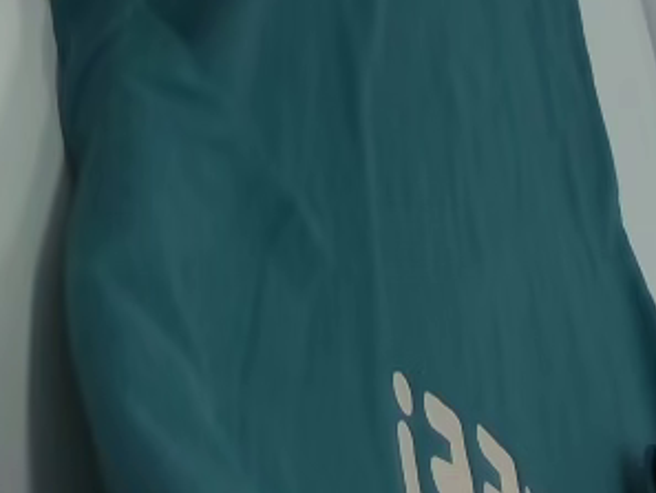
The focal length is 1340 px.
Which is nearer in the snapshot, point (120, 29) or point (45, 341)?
point (45, 341)

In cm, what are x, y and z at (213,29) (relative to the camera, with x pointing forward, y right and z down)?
(35.3, -3.0, -5.7)

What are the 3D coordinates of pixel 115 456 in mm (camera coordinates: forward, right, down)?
(226, -36, 36)

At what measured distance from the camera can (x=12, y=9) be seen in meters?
0.274

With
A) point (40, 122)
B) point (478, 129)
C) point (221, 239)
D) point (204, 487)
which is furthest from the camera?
point (478, 129)

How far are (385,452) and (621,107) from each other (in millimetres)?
563

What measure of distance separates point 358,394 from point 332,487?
40 mm

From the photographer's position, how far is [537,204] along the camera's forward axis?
0.608 meters

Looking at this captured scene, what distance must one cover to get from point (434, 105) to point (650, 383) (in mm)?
234

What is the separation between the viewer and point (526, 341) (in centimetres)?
52.5

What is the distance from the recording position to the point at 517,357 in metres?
0.506

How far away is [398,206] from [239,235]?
12.5 centimetres

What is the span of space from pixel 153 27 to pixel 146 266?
0.076 m

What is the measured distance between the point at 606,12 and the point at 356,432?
2.149 feet

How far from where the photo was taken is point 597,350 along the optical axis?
2.025 feet

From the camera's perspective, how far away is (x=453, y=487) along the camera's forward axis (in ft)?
1.329

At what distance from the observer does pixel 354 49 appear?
0.450 m

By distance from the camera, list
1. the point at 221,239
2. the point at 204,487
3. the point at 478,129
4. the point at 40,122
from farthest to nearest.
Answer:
the point at 478,129 > the point at 221,239 > the point at 40,122 > the point at 204,487

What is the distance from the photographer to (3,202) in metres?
0.250

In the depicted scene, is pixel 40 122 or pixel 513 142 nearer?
pixel 40 122

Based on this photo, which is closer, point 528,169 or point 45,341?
point 45,341

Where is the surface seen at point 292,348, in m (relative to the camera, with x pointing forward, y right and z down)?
(0.334, -0.009, 0.025)

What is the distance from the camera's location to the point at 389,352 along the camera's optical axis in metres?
0.393
